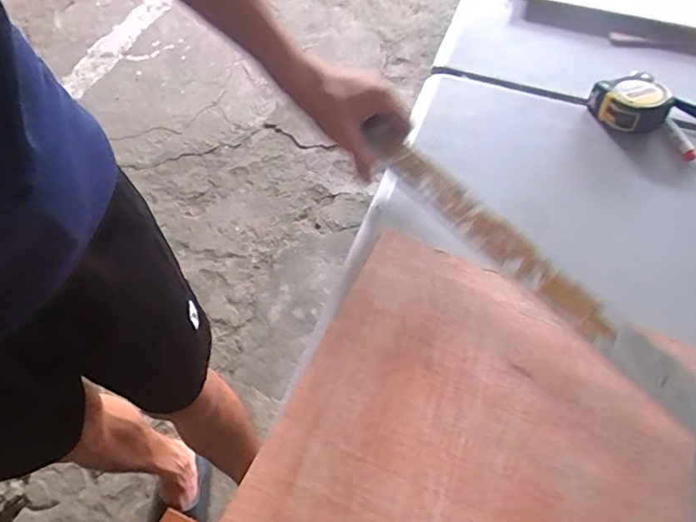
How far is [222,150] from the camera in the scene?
1.643 m

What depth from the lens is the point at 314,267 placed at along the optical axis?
1.384 m

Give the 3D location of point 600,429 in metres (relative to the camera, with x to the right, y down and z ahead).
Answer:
(0.186, 0.124, 0.393)

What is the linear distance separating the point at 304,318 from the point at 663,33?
35.82 inches

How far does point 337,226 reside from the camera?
149.7cm

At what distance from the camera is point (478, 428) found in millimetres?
388

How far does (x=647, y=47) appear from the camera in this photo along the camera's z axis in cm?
68.6

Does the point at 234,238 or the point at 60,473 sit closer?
the point at 60,473

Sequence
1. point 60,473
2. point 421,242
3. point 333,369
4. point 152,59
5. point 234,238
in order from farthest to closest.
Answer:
point 152,59 > point 234,238 > point 60,473 > point 421,242 > point 333,369

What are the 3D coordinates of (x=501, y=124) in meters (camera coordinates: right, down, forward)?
(0.178, -0.159, 0.616)

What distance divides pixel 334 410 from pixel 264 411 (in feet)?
2.666

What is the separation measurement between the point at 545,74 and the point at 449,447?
478 millimetres

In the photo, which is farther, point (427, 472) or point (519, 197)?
point (519, 197)

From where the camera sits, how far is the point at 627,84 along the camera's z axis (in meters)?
0.603

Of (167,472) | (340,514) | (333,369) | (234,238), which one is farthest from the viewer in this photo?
(234,238)

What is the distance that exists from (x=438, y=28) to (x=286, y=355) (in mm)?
1496

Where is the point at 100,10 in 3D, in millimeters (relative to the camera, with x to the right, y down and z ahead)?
(-971, -984, 2071)

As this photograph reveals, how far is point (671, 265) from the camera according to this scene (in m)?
0.515

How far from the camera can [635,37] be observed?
0.683 m

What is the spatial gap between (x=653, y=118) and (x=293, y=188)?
3.613 ft

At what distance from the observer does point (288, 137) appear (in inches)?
65.52

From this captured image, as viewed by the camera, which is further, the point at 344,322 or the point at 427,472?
the point at 344,322

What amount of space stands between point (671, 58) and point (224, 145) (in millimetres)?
1271
